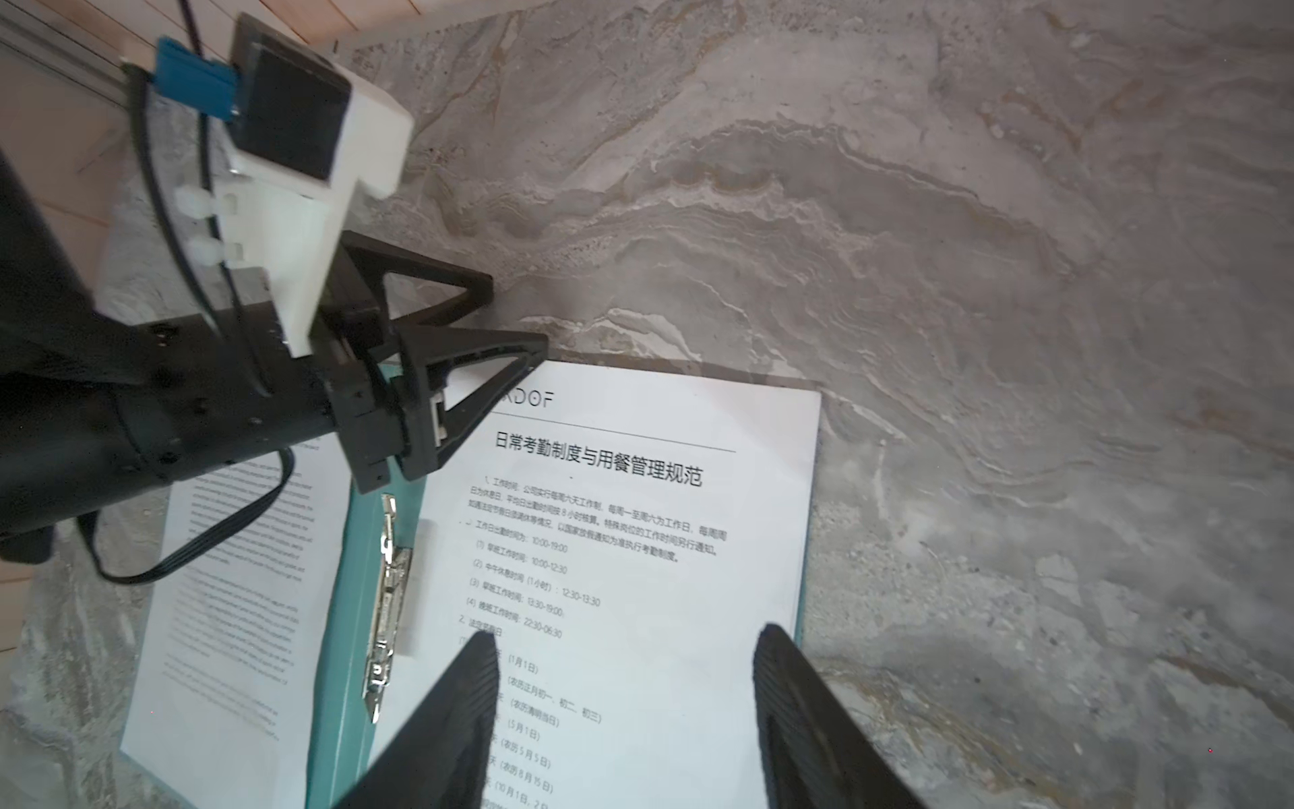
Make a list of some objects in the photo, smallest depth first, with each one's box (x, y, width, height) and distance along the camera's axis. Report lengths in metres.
- white paper sheet: [373, 362, 447, 447], 0.223 m
- teal clipboard folder: [305, 461, 121, 348], 0.278 m
- white paper sheet: [121, 436, 229, 373], 0.321 m

